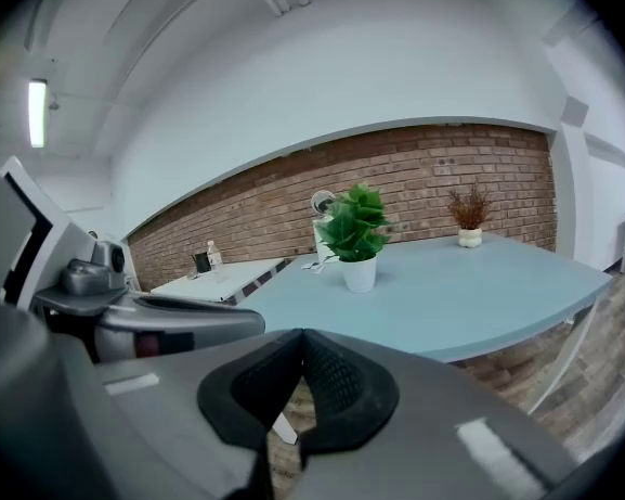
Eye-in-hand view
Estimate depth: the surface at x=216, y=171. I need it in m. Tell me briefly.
From the lens, the surface at x=216, y=171 is about 0.970 meters away.
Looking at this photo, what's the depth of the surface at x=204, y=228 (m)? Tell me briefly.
Measured from the camera, the surface at x=204, y=228 is 1.268 meters away.
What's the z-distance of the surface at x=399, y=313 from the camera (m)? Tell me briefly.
Relative to the camera, the surface at x=399, y=313 sits at a depth of 0.307 meters.
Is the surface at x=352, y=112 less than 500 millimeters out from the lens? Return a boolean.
false
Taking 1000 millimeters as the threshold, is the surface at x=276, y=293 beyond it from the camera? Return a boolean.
false
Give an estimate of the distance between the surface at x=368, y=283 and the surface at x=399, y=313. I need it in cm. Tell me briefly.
Taking depth into account, the surface at x=368, y=283 and the surface at x=399, y=313 are 12.7 centimeters apart.
